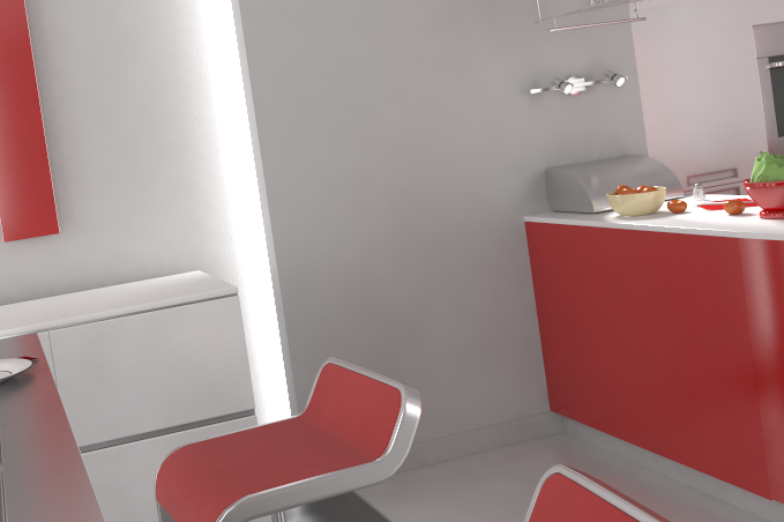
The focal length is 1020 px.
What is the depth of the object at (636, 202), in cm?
363.4
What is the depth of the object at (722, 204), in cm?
353.3
